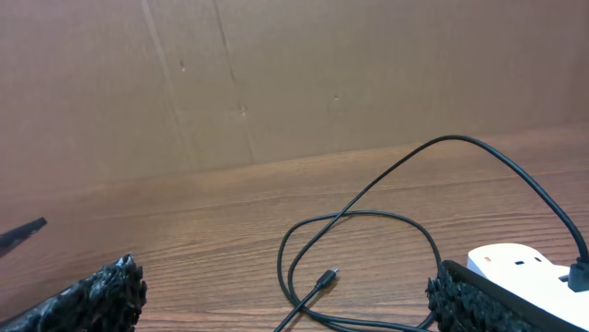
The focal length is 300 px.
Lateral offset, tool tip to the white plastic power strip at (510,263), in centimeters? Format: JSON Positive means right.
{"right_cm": 20.2}
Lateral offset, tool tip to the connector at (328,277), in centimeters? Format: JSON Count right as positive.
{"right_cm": 3.7}
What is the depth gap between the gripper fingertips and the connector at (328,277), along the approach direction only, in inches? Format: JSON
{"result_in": 6.6}
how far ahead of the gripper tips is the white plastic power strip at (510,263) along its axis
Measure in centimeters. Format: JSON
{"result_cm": 14.2}
